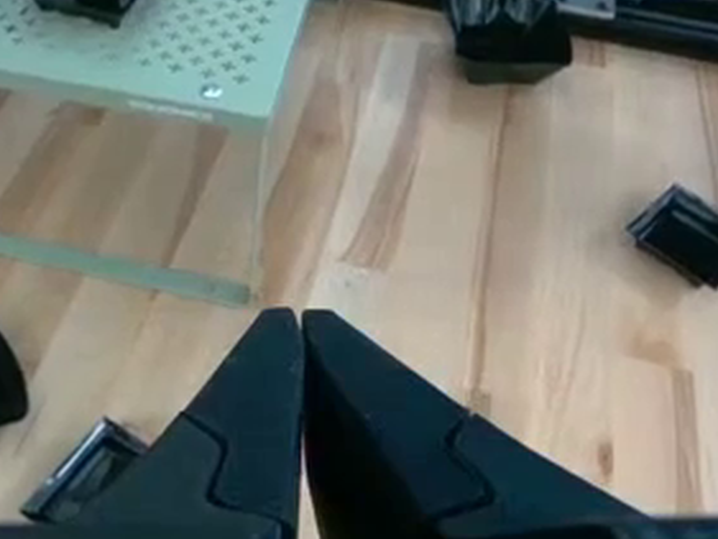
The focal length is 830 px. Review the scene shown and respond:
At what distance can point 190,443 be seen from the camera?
69 mm

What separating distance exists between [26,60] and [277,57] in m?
0.120

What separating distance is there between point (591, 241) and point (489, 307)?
0.301 feet

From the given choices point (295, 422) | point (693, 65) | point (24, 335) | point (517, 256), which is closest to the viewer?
point (295, 422)

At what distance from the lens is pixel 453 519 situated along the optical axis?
0.061 m

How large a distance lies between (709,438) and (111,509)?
1.545 feet

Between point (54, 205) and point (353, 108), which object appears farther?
point (353, 108)

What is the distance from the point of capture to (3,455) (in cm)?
41.0

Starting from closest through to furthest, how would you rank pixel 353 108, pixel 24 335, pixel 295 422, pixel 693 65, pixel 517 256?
pixel 295 422 < pixel 24 335 < pixel 517 256 < pixel 353 108 < pixel 693 65

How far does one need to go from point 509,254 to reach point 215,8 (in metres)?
0.242

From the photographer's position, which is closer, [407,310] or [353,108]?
[407,310]

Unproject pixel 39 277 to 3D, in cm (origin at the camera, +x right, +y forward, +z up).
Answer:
(-19.2, 47.9, -0.5)

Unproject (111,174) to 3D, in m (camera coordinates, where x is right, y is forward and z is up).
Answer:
(-0.166, 0.536, 0.063)

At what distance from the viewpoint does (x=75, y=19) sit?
0.394 m

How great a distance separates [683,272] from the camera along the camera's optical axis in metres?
0.541

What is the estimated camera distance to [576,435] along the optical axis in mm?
468

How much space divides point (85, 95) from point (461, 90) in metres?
0.333

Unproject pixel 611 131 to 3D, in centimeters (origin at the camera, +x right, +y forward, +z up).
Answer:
(18.0, 62.5, 10.1)

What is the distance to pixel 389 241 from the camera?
0.533m

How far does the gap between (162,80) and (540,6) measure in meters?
0.380

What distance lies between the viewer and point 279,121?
0.589 m

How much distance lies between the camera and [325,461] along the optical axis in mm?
93

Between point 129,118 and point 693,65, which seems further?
point 693,65
